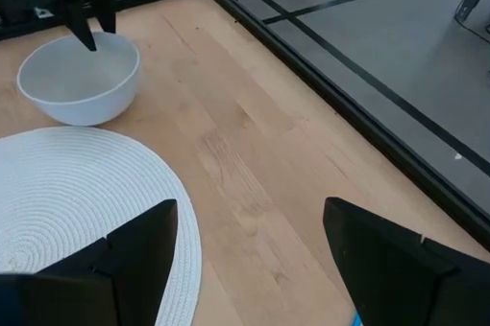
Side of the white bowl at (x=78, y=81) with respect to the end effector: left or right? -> left
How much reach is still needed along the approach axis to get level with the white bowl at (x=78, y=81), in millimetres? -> about 352 millimetres
